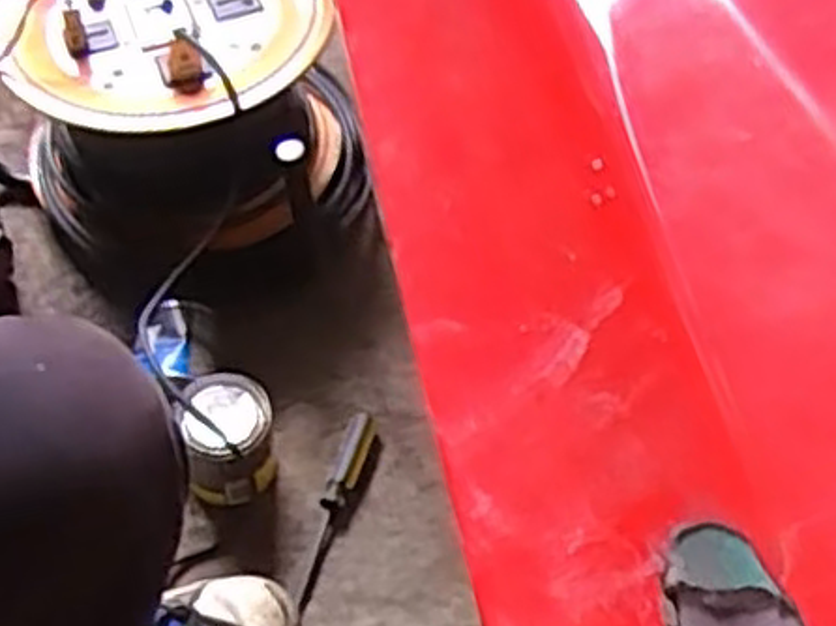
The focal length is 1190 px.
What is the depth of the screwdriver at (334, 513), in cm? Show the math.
Opposite edges: (374, 419), (298, 611)
Physical span across the view ≈ 15.4 cm
Apparent span = √((374 - 298)² + (611 - 419)²) = 206 px
Distance from the camera = focal length · physical span / apparent span = 1190 · 15.4 / 206 = 89.0 cm
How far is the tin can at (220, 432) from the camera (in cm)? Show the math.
Opposite edges: (226, 372), (226, 509)
Physical span across the view ≈ 10.2 cm
Apparent span = 509 - 372 = 137 px
Distance from the camera = focal length · physical span / apparent span = 1190 · 10.2 / 137 = 88.6 cm
